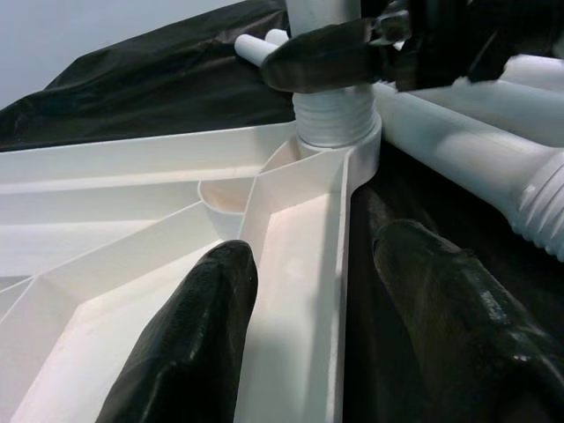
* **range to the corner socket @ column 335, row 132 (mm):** 217
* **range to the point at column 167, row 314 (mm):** 65
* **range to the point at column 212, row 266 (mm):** 78
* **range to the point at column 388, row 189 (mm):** 222
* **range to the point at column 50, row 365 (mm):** 188
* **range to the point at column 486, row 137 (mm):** 177
